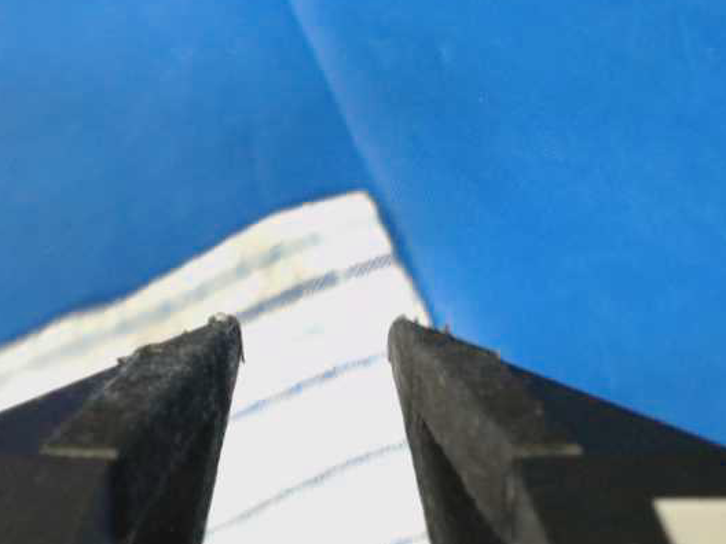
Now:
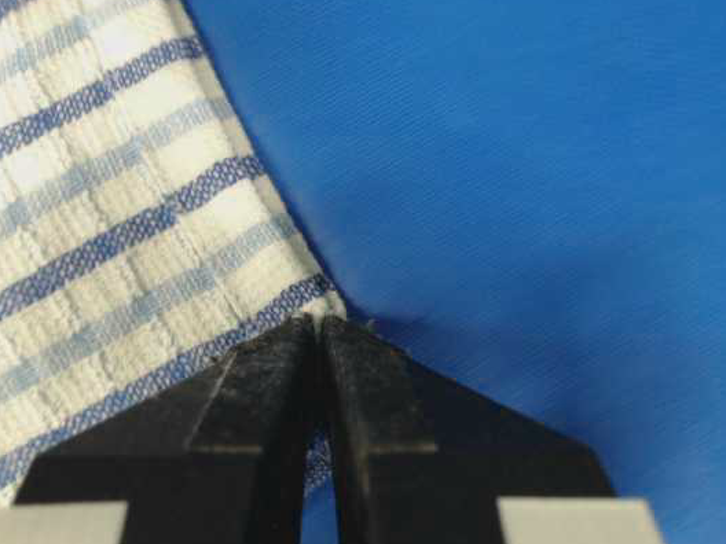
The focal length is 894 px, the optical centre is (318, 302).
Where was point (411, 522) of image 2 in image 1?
on the gripper
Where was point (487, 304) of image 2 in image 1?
hidden
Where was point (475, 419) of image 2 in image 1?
on the gripper
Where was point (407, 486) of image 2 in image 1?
on the gripper
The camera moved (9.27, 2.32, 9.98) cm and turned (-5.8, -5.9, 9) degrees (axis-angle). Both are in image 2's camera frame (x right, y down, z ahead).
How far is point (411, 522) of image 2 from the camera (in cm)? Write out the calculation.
Same point in image 1: it moves with the camera, so can't triangulate
Depth: about 7.3 cm
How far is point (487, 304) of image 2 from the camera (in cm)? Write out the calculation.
Same point in image 1: hidden, so can't triangulate
Depth: about 16.2 cm
